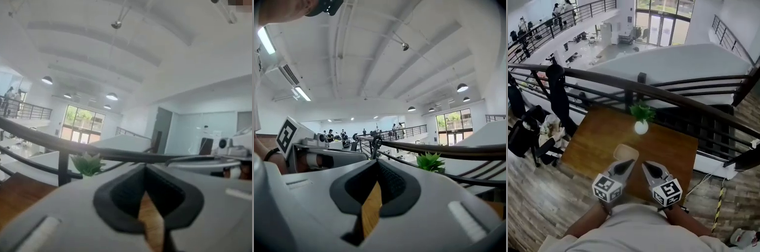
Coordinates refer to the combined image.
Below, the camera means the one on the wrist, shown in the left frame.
**Question:** The plant at pixel (87, 163) is it farther from camera than point (136, 68)?
A) Yes B) No
**Answer:** B)

**Question:** Please estimate how far point (90, 89) lies from the plant at pixel (87, 163).
A) 6.58 m B) 3.46 m
**Answer:** A)

**Question:** Please compare point (162, 116) and point (151, 60) and say which is nearer to the camera.
A) point (162, 116) B) point (151, 60)
**Answer:** B)

**Question:** What's the distance from my viewpoint to point (90, 89)?
A) 5.98 m B) 3.54 m
**Answer:** A)

**Question:** what is distance of point (194, 103) to the camera
A) 9.26 m B) 5.33 m C) 16.08 m D) 3.07 m
**Answer:** D)

